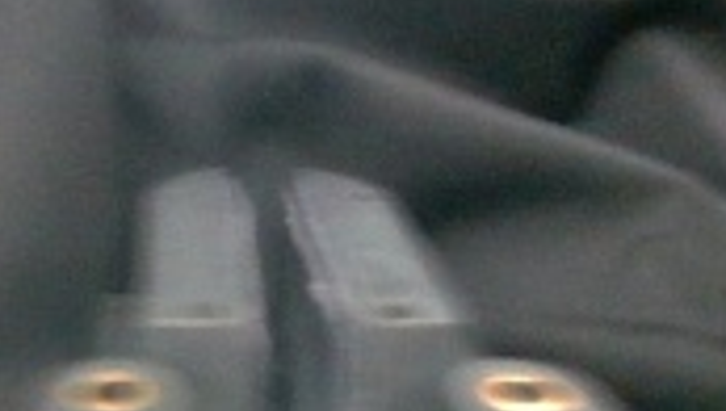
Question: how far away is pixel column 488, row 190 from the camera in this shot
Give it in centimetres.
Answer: About 11.2 cm.

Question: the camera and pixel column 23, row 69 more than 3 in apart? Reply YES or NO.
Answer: YES.

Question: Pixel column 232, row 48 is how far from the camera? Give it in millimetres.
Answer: About 126 mm.

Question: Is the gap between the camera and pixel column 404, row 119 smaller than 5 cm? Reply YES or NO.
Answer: NO.

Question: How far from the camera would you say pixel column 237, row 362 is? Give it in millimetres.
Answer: About 75 mm.

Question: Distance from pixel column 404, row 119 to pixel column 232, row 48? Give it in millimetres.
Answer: About 27 mm.

